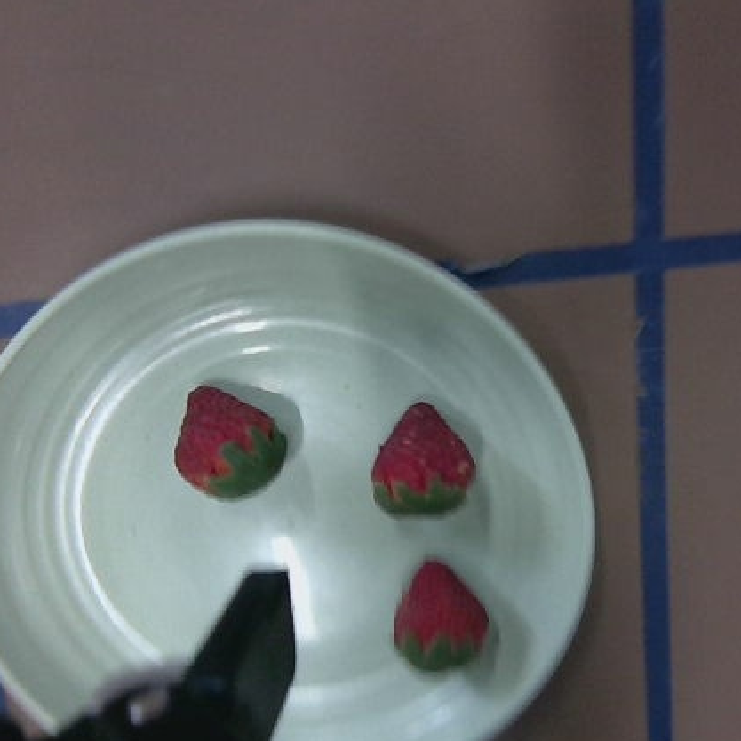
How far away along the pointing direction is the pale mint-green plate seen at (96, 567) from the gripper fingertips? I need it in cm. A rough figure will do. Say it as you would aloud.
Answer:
eleven centimetres
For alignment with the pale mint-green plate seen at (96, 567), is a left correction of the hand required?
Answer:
yes
